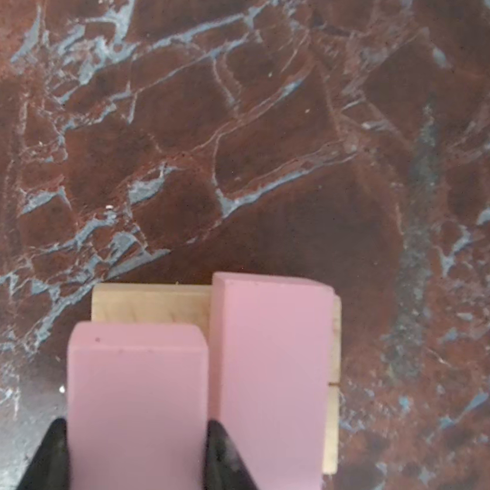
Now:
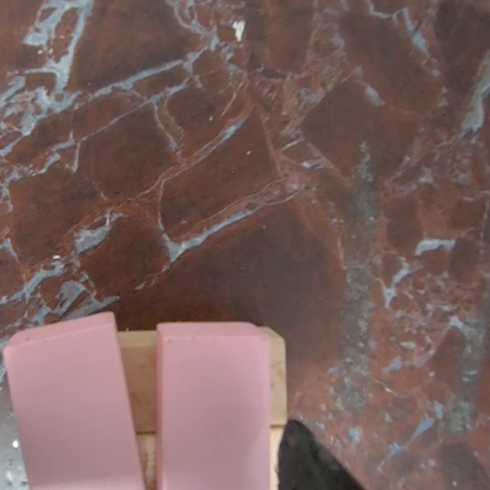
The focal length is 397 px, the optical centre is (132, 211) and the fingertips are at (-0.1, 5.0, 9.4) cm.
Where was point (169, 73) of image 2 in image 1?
[229, 27]
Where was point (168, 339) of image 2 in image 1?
[230, 282]
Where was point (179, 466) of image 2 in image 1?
[237, 412]
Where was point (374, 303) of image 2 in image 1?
[431, 271]
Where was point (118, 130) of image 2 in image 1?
[175, 83]
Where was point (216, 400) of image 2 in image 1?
[276, 349]
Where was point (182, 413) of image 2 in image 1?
[243, 359]
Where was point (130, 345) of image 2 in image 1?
[182, 294]
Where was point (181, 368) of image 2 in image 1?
[243, 313]
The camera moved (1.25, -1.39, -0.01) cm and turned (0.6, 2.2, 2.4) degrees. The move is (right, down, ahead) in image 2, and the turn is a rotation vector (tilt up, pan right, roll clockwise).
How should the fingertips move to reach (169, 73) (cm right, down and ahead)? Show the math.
Same point in image 1: (229, 27)
Lens distortion: small
Corrected for the turn = (229, 27) rotated by (-0.6, -2.2, -2.4) degrees = (205, 30)
Parallax in y = 30 - 73 = -43 px
Pixels from centre = 30 - 211 = -181 px
Depth = (focal length * move down - pixels from centre * move ahead) / parallax = (397 * (-1.39) - (-181) * (-0.01)) / (-43) = (-551.83 - 1.81) / (-43) = -553.64 / (-43) = 12.9 cm
Right of the camera: about 1.2 cm
Down from the camera: about -4.2 cm
From the fingertips = (right, down, depth) - fingertips = (1.2, -4.2, 12.9) - (-0.1, 5.0, 9.4) = (1.3, -9.2, 3.5) cm
Between the fingers? no
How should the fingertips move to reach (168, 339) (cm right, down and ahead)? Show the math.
Same point in image 1: (230, 282)
Lens distortion: small
Corrected for the turn = (230, 282) rotated by (-0.6, -2.2, -2.4) degrees = (217, 282)
Parallax in y = 282 - 339 = -57 px
Pixels from centre = 282 - 211 = 71 px
Depth = (focal length * move down - pixels from centre * move ahead) / parallax = (397 * (-1.39) - 71 * (-0.01)) / (-57) = (-551.83 - (-0.71)) / (-57) = -551.12 / (-57) = 9.7 cm
Right of the camera: about 0.9 cm
Down from the camera: about 2.9 cm
From the fingertips = (right, down, depth) - fingertips = (0.9, 2.9, 9.7) - (-0.1, 5.0, 9.4) = (1.0, -2.1, 0.3) cm
Between the fingers? maybe
